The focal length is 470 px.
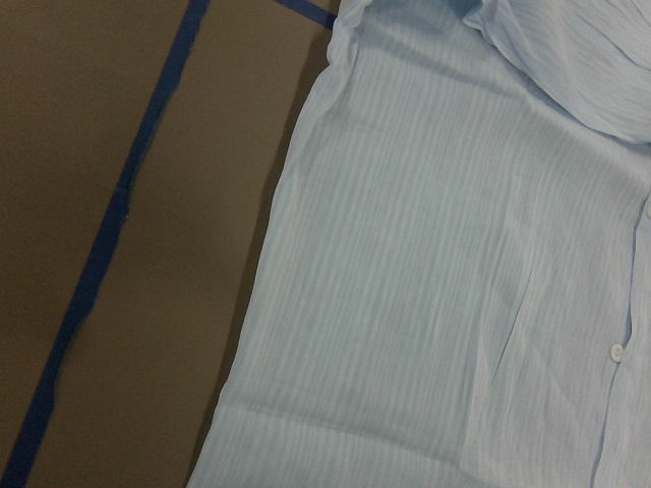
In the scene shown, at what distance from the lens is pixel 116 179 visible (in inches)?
8.90

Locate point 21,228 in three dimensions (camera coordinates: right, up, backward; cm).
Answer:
(-13.6, 0.8, -21.0)

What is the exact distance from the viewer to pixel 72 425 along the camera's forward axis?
210 mm

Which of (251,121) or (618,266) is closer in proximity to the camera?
(251,121)

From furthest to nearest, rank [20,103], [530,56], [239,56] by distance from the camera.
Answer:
[530,56]
[239,56]
[20,103]

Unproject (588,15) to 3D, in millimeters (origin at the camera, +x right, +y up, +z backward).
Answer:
(195, 172, -350)

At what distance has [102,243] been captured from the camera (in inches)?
8.71

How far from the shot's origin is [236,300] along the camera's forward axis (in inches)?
9.47

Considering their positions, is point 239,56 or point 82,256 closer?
point 82,256

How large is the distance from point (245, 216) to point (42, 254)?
94 millimetres

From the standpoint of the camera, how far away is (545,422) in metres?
0.300

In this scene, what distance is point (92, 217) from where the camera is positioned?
8.70 inches

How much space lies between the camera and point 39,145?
0.216 meters

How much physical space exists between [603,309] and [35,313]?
0.341 meters

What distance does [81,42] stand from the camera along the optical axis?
22.7 centimetres

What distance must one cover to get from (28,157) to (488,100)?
26.5 centimetres

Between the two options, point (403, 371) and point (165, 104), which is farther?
point (403, 371)

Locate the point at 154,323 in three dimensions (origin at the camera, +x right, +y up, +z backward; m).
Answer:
(-0.082, -0.037, -0.226)

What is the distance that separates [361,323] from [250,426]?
0.079m

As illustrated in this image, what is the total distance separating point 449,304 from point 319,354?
3.39 inches

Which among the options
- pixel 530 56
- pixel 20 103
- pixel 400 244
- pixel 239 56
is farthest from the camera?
pixel 530 56

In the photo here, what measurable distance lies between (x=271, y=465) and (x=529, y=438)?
0.165m

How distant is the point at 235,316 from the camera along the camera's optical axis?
24.0cm
